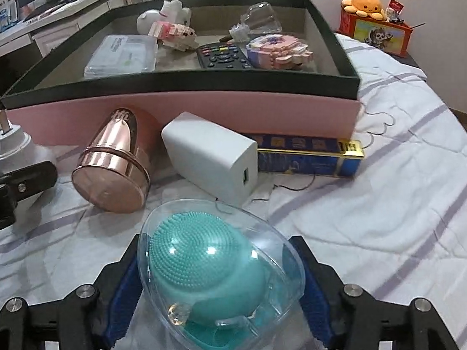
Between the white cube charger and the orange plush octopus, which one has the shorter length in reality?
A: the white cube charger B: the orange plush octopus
A
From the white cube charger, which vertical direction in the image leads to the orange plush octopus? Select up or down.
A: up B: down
A
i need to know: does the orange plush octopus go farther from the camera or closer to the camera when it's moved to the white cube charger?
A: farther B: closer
B
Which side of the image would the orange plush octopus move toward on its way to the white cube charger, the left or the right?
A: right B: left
B
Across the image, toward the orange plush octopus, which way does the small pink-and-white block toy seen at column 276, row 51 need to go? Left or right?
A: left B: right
B
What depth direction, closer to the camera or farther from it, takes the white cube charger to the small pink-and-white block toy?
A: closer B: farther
B
